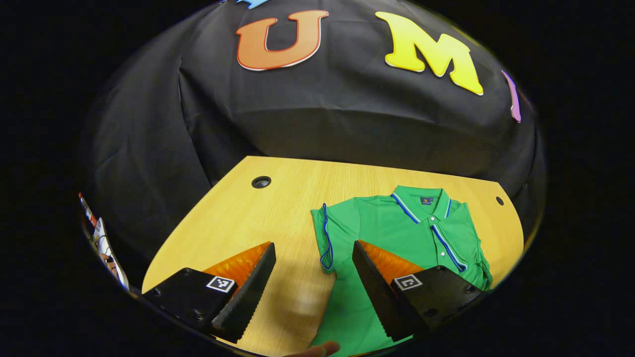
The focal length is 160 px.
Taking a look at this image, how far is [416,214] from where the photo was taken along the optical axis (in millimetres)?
285

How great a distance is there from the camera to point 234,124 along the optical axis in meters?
0.440

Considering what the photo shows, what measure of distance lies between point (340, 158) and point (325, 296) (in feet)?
1.338

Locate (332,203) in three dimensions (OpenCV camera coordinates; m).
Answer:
(0.035, 0.054, 0.338)

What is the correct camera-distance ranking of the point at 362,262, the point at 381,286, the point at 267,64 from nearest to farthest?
the point at 381,286, the point at 362,262, the point at 267,64

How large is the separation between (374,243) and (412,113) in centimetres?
37.2

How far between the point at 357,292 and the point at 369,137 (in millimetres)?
408

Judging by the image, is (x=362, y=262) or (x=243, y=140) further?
(x=243, y=140)

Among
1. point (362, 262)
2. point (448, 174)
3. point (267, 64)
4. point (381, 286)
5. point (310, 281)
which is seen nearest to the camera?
point (381, 286)

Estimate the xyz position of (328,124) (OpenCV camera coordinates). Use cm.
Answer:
(3.3, -17.6, 40.6)

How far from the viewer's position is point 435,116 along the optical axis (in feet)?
1.023

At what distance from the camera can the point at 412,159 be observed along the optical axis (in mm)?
418

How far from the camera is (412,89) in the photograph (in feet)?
0.945

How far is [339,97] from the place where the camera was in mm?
354

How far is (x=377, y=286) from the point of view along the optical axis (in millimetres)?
75

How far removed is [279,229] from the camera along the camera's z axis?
0.276 m

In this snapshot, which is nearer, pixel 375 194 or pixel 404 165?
pixel 375 194

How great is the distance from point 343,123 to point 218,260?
454 millimetres

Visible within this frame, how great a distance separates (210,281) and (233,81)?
1.792ft

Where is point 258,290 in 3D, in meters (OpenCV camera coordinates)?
(-0.041, 0.089, 0.082)

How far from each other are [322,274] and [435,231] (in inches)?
9.22

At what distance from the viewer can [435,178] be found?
1.299ft
